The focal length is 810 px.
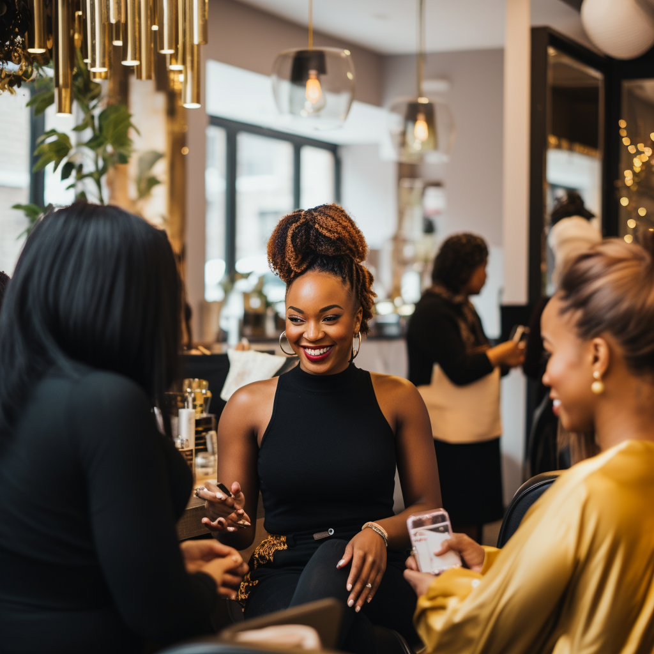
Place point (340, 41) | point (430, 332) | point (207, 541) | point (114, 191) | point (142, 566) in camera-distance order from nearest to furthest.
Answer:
point (142, 566), point (207, 541), point (430, 332), point (114, 191), point (340, 41)

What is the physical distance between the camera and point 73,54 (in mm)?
2162

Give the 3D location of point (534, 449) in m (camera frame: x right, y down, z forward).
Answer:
(1.01, 0.60, 3.96)

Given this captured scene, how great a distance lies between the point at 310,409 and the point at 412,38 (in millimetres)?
5324

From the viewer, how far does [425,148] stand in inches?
193

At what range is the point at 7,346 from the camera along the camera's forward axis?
1.03 metres

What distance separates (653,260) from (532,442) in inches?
118

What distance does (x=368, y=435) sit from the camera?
5.53 feet

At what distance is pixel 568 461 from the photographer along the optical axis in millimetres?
3379

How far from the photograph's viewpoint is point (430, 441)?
1770 mm

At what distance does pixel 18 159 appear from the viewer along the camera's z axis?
455 centimetres

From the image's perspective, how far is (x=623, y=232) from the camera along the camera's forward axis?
17.6ft

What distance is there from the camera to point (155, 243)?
107 cm

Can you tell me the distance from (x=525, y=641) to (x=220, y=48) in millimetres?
4862

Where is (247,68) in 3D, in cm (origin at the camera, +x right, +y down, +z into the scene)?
(-54, -175, 550)

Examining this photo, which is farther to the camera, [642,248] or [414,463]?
[414,463]

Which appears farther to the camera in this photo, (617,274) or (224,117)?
(224,117)

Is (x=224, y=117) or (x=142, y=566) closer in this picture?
(x=142, y=566)

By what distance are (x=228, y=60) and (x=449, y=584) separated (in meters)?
4.73

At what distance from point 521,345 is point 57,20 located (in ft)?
7.67

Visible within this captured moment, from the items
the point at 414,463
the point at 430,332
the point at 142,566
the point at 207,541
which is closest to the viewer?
the point at 142,566

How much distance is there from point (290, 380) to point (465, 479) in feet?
6.44

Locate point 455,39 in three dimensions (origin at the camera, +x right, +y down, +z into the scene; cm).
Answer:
(100, -224, 636)
